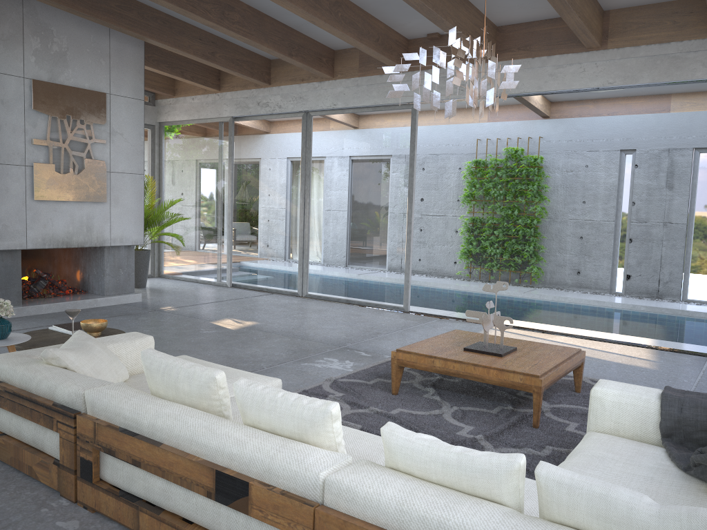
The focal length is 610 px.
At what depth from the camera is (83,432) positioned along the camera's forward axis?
8.82 feet

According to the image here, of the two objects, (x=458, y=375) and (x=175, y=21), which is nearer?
(x=458, y=375)

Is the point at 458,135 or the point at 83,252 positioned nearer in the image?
the point at 83,252

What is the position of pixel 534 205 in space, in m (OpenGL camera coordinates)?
(3.26, 1.07, -11.06)

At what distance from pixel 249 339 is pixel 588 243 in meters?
6.99

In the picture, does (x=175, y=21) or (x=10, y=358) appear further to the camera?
(x=175, y=21)

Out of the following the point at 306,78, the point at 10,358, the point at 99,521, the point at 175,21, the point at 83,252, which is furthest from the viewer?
the point at 306,78

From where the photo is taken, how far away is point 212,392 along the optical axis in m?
2.55

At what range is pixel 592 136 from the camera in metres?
10.6

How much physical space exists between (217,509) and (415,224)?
10790 millimetres

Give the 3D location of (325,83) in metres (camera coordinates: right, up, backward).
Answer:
(-0.39, 2.54, -8.55)

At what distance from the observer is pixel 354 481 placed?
75.5 inches

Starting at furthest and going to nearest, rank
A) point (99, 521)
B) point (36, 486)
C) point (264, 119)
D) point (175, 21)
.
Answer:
point (264, 119)
point (175, 21)
point (36, 486)
point (99, 521)

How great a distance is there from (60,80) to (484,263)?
7.78 meters

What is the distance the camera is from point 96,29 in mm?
7453

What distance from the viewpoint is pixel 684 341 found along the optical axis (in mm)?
7180

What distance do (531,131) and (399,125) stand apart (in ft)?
13.7

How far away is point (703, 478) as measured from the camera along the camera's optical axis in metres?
2.48

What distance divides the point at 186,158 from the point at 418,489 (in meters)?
9.43

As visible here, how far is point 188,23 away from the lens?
7.81 m

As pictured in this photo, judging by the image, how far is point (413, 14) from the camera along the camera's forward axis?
6926 mm

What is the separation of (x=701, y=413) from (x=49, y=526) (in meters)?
2.92

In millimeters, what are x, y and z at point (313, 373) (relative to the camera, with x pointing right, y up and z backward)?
(-332, -894, -5031)
